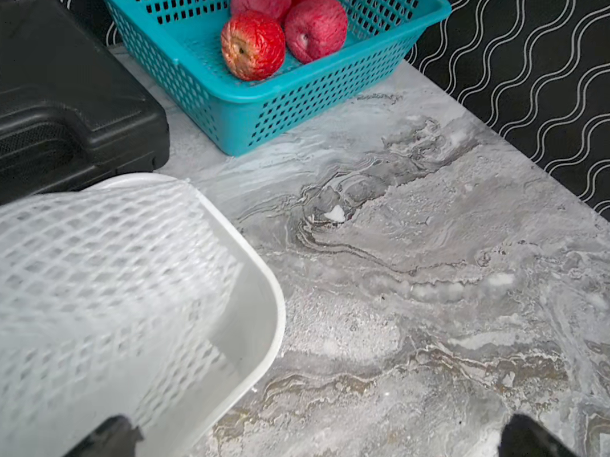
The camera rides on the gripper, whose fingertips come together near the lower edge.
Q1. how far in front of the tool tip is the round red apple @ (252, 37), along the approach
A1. Counting only the direction the gripper points, the round red apple @ (252, 37) is ahead of the jaw tips by 38.9 cm.

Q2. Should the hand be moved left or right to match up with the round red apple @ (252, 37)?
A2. To line up with the round red apple @ (252, 37), the gripper must shift left.

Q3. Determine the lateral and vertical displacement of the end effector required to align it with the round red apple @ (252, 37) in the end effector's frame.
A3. The sideways and vertical offset from the gripper's axis to the round red apple @ (252, 37) is 7.4 cm left and 7.1 cm up.

